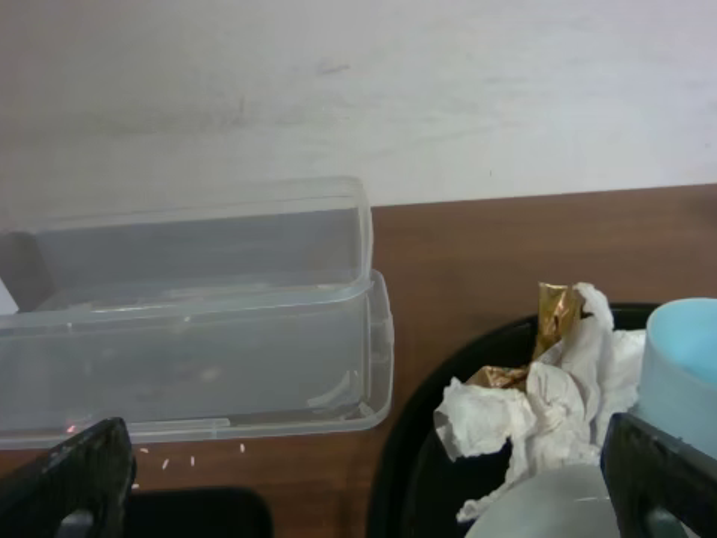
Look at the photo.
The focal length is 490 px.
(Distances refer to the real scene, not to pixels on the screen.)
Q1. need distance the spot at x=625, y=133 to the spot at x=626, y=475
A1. Roughly 57.7 cm.

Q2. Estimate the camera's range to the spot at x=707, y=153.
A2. Roughly 57.2 cm.

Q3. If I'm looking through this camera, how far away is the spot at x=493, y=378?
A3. Roughly 28.2 cm.

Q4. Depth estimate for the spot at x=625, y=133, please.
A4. Roughly 55.9 cm.

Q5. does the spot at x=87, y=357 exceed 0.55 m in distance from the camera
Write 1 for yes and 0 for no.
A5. 0

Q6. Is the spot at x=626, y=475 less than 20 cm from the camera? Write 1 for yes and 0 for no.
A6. 1

